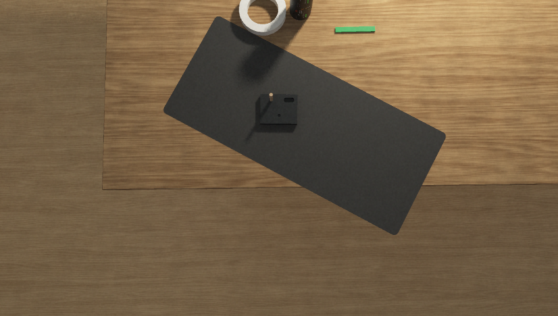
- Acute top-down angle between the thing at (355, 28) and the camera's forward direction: 87 deg
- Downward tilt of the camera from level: 84 deg
